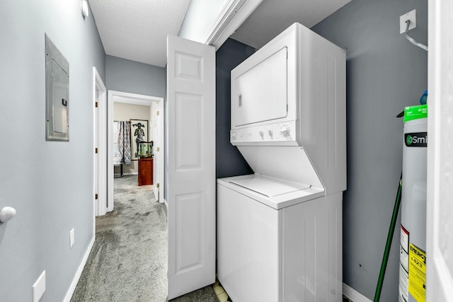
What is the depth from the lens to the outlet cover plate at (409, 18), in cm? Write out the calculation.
Opposite edges: (415, 9), (400, 33)
Real size parallel to the image plane: about 18.0 cm
Size in pixels = sqrt((415 - 400)^2 + (33 - 9)^2) = 28 px
Focal length: about 200 px
Depth = focal length * real size / size in pixels = 200 * 18.0 / 28 = 128.6 cm
